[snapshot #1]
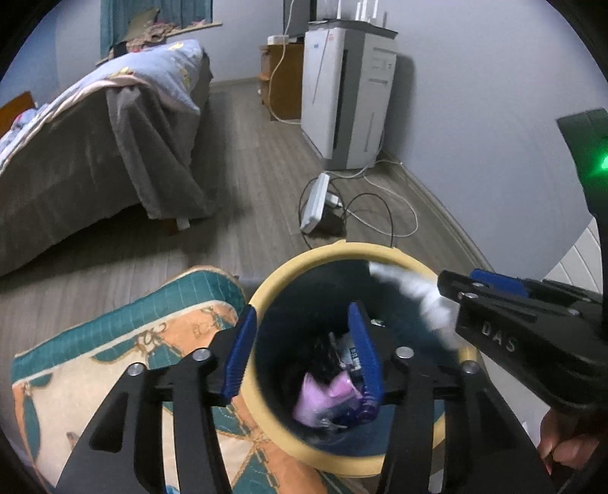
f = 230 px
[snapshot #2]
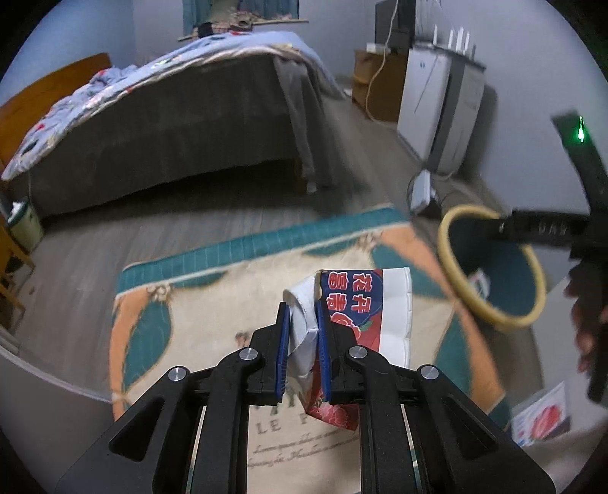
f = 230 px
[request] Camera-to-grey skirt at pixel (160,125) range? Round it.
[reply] 56 centimetres
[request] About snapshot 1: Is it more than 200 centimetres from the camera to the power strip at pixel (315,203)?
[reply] Nope
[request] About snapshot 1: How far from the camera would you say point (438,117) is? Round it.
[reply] 57 centimetres
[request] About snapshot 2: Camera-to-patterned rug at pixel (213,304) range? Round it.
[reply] 29 centimetres
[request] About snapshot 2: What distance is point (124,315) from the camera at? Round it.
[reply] 26 centimetres
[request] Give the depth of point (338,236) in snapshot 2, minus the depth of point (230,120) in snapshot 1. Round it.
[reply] -93 centimetres
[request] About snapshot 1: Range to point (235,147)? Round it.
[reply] 100 centimetres
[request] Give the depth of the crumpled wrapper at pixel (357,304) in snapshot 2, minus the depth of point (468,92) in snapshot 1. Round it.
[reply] -29 centimetres
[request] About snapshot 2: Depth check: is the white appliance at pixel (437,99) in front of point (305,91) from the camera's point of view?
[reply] Nope
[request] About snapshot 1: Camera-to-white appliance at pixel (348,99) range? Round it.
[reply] 67 centimetres
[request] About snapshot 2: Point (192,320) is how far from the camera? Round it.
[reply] 28 centimetres
